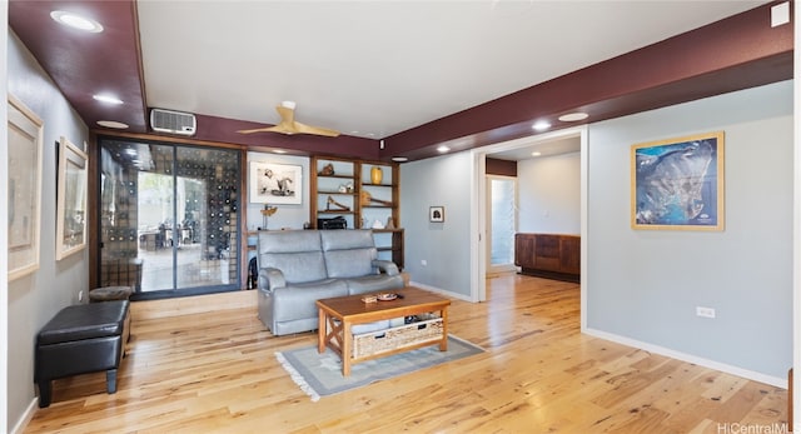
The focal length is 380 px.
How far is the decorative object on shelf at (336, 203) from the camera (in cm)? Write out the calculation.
Endpoints: (326, 206), (350, 207)
True span ≈ 37.5 cm
Span in pixels = √((350 - 326)² + (207 - 206)²) = 24 px
Depth = focal length × true span / span in pixels = 380 × 37.5 / 24 = 593.8 cm
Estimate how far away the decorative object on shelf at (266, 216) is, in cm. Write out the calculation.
Endpoints: (275, 206), (263, 229)
True span ≈ 36.8 cm
Span in pixels = √((275 - 263)² + (229 - 206)²) = 26 px
Depth = focal length × true span / span in pixels = 380 × 36.8 / 26 = 537.8 cm
